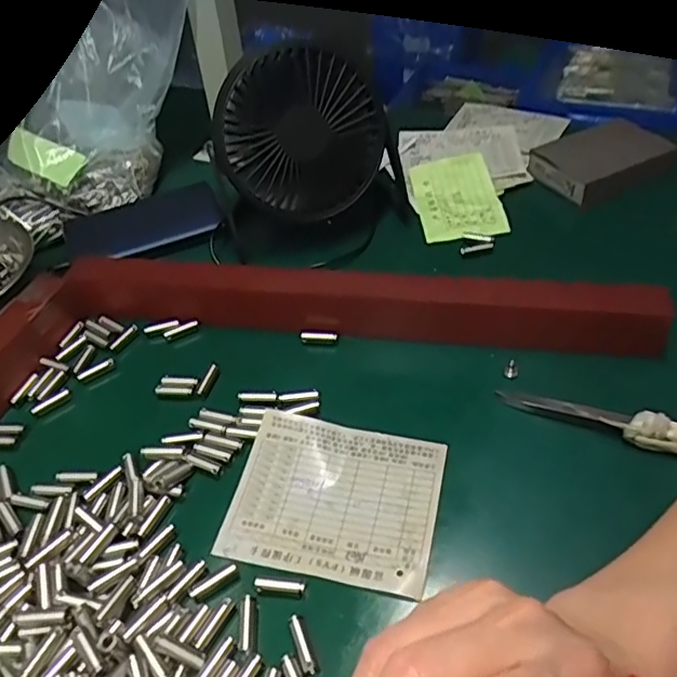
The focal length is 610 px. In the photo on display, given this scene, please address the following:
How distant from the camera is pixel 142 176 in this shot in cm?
54.0

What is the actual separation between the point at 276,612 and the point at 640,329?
266mm

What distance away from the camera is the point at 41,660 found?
0.879ft

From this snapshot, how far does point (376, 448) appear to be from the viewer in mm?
347

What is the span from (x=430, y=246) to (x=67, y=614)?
0.346 m

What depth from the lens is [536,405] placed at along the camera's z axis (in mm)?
351

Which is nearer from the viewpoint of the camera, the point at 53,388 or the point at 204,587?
the point at 204,587

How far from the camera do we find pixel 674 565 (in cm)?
23.8

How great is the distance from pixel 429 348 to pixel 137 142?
340 millimetres

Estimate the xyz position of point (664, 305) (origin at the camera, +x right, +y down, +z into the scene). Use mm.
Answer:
(187, -19, 348)

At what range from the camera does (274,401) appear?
0.375 m

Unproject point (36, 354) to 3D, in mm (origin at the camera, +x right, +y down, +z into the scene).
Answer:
(-206, 11, 415)

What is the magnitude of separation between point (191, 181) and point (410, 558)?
41.2cm

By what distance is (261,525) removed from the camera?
1.056 feet

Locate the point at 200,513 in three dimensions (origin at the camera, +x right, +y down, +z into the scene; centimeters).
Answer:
(-7.5, 9.5, 33.1)

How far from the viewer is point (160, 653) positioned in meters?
0.268

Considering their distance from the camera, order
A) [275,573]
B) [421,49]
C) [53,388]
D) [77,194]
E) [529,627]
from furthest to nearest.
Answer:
[421,49]
[77,194]
[53,388]
[275,573]
[529,627]

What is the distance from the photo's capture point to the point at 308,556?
30.7 cm

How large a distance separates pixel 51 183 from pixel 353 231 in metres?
0.256

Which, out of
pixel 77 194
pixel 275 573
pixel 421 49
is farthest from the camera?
pixel 421 49

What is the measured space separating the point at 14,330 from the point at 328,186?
237 mm

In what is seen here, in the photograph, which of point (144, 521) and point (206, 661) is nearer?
point (206, 661)
